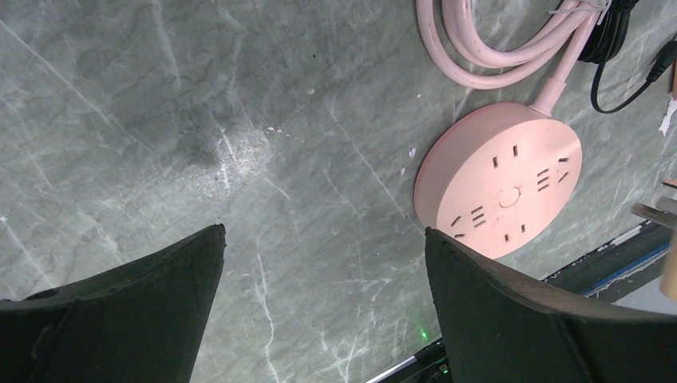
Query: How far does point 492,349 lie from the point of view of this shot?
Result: 8.4cm
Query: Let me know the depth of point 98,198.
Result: 16.2cm
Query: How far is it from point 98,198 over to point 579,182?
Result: 32.0cm
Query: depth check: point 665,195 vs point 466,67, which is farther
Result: point 665,195
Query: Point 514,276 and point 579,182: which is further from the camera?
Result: point 579,182
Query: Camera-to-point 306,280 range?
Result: 23.3cm
